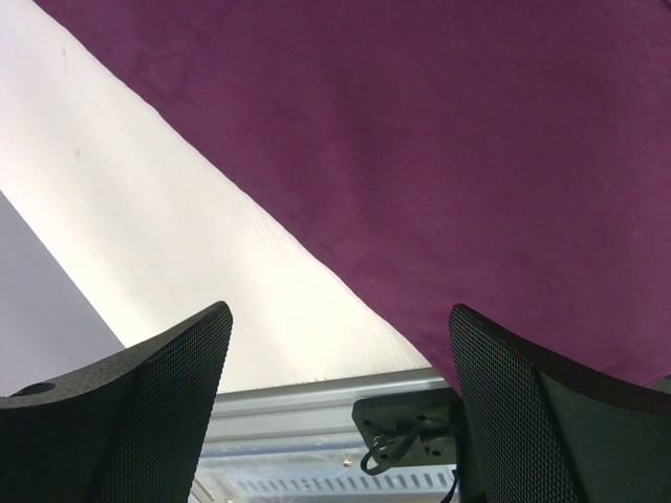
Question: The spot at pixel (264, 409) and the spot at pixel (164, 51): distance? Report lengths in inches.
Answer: 10.2 inches

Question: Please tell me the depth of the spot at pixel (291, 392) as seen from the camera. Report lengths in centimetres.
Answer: 30.9 centimetres

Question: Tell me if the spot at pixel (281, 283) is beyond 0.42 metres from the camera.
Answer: no

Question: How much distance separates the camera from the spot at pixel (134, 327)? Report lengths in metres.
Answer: 0.306 metres

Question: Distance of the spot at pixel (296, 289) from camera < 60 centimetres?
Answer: yes

